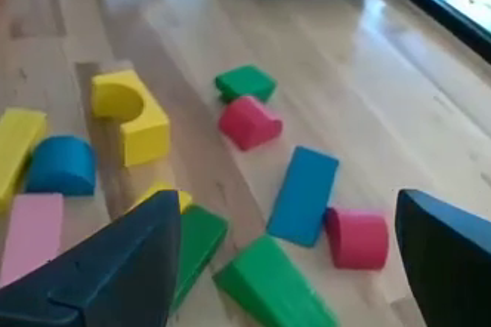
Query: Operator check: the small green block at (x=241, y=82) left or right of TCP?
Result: left
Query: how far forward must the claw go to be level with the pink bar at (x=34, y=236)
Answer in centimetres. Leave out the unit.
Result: 10.6
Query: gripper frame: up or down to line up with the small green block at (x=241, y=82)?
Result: down
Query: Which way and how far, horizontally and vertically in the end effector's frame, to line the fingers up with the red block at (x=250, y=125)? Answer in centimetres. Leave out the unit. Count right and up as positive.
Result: [-0.9, -5.9]
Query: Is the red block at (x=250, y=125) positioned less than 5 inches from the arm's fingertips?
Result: no
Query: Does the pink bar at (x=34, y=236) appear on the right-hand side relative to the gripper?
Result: no
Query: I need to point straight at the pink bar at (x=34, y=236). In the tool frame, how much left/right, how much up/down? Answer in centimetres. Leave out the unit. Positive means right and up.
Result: [-11.6, -7.8]
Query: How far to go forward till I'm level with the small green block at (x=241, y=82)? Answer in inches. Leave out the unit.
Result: 9.9
